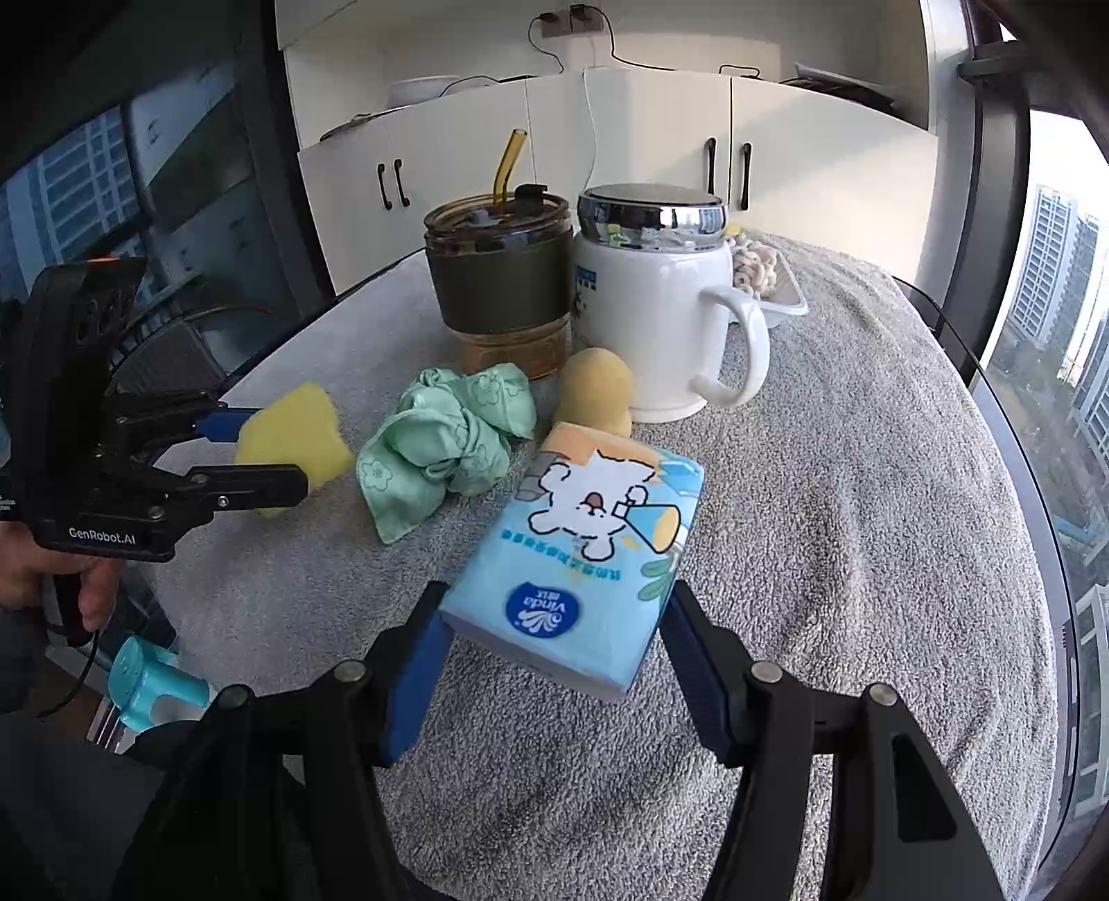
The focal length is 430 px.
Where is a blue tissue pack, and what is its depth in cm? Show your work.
Pixel: (590, 555)
Edges: (500, 514), (671, 593)
Size in pixels = sqrt((671 - 500)^2 + (593 - 514)^2) = 188 px
Real size: about 5.1 cm
Depth = focal length * real size / size in pixels = 430 * 5.1 / 188 = 11.7 cm
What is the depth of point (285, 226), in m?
0.92
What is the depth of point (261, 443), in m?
0.16
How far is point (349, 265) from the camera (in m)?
1.04
